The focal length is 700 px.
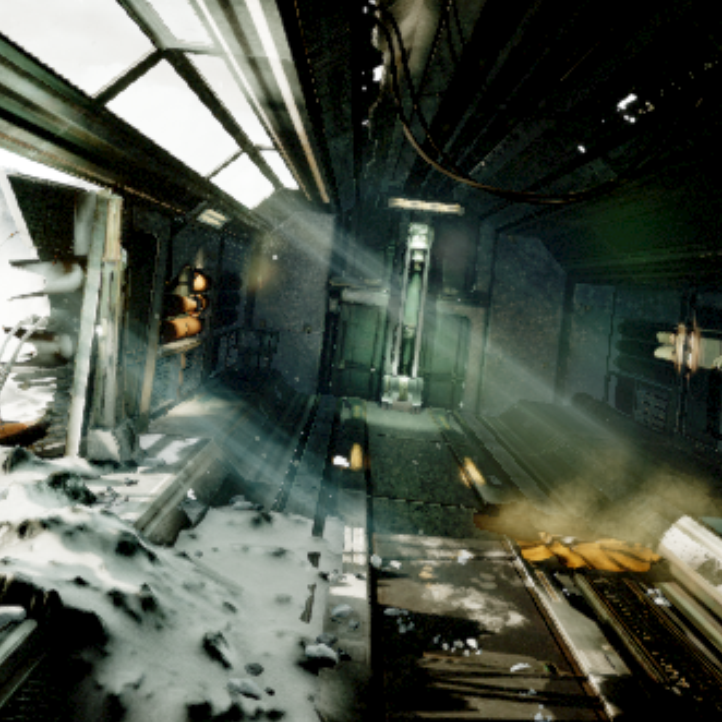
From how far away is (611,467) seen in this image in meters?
10.1

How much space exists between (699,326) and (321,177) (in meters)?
6.74

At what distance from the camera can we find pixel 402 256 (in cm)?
1514

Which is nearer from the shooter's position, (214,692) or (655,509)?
(214,692)

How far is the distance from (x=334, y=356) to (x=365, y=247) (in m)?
2.54

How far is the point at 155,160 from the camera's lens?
6.58m

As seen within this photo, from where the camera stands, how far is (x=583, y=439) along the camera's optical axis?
38.8 feet

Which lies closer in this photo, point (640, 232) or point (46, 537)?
point (46, 537)

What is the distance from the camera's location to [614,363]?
15611 mm

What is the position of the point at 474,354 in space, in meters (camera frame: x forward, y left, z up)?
(15.73, -2.52, 0.24)

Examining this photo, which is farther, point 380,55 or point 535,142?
point 535,142

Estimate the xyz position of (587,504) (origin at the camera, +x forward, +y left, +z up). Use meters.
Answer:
(9.65, -2.98, -1.82)

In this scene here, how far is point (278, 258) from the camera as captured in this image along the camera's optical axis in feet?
50.8

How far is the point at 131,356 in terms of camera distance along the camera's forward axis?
7.86 meters

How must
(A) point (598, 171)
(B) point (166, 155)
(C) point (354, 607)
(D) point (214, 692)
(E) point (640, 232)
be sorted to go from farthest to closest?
(E) point (640, 232), (A) point (598, 171), (B) point (166, 155), (C) point (354, 607), (D) point (214, 692)

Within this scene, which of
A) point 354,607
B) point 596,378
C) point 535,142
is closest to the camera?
point 354,607

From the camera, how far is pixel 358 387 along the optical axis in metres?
15.8

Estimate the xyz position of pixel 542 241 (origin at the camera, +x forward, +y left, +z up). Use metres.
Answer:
(15.34, -4.01, 2.73)

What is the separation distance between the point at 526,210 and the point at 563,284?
12.9 feet

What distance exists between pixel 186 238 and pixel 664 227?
6585 millimetres

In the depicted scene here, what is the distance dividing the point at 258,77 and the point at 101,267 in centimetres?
259

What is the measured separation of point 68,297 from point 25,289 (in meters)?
13.1

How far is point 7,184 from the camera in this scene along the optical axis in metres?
6.11
